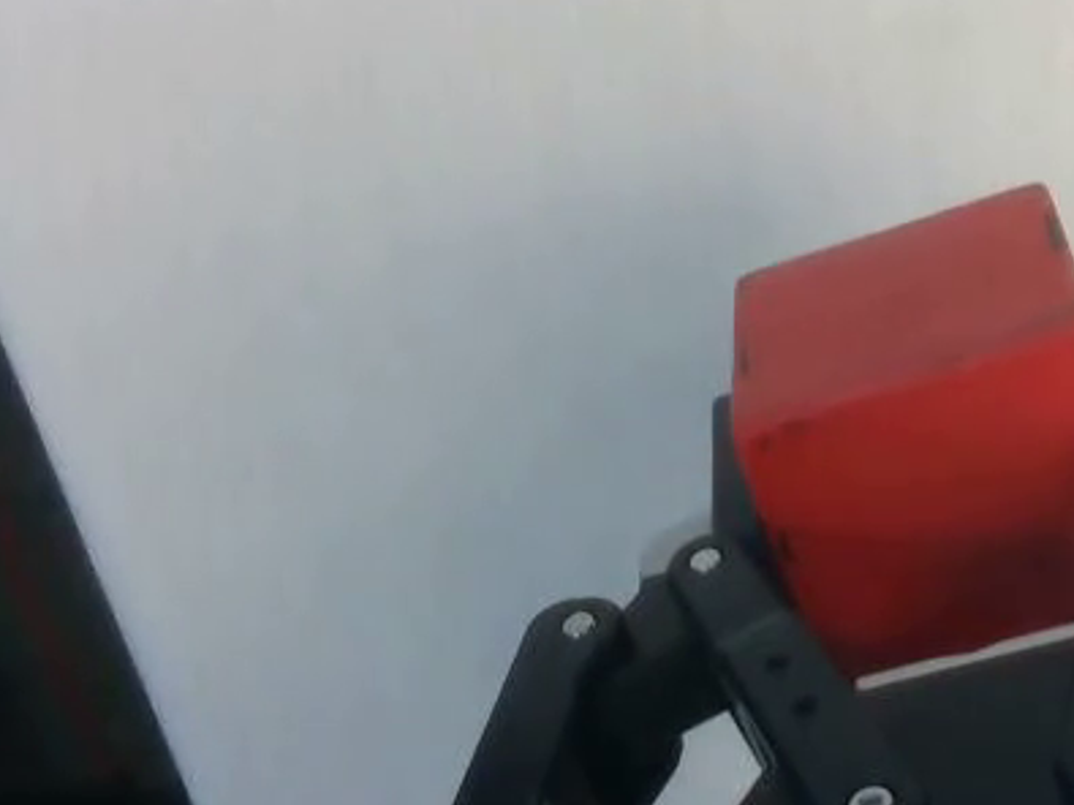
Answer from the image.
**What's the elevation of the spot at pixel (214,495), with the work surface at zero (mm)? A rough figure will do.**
Approx. 0 millimetres

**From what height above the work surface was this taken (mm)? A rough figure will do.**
Approx. 351 millimetres

